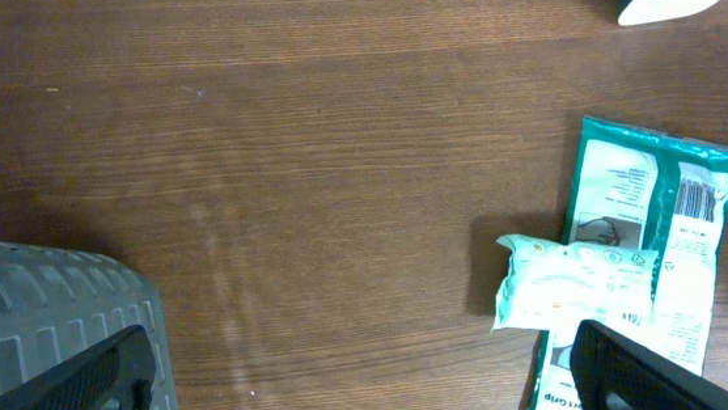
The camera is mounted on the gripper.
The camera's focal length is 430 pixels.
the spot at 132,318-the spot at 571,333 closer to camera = spot at 132,318
